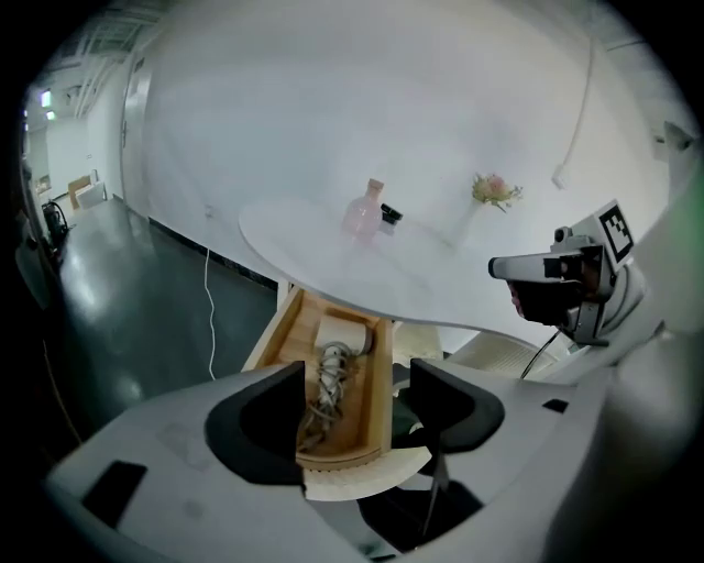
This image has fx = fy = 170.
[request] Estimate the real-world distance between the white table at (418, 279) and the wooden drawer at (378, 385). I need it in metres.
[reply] That's roughly 0.191 m.
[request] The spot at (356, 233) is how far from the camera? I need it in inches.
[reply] Looks like 12.6 in.
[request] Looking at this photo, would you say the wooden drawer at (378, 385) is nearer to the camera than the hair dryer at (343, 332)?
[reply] Yes
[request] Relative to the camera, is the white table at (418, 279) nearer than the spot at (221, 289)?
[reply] Yes
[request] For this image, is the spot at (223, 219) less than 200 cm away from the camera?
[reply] Yes
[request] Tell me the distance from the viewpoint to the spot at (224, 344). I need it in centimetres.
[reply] Somewhere near 72.8 cm.
